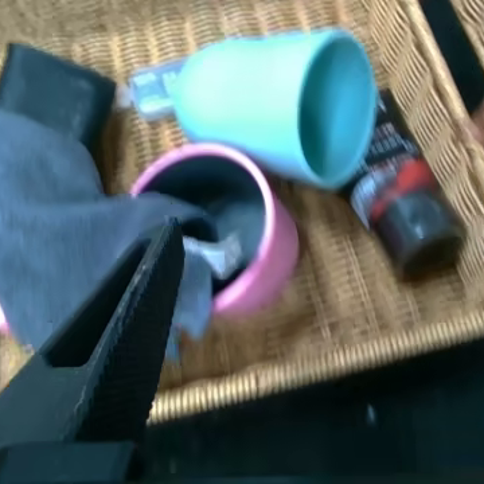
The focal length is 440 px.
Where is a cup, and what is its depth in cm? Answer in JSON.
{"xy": [273, 94], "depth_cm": 20.6}
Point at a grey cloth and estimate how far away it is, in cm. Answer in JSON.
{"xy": [7, 202], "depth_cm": 18.2}
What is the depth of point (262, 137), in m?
0.21
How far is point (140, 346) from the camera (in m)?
0.09
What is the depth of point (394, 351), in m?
0.20
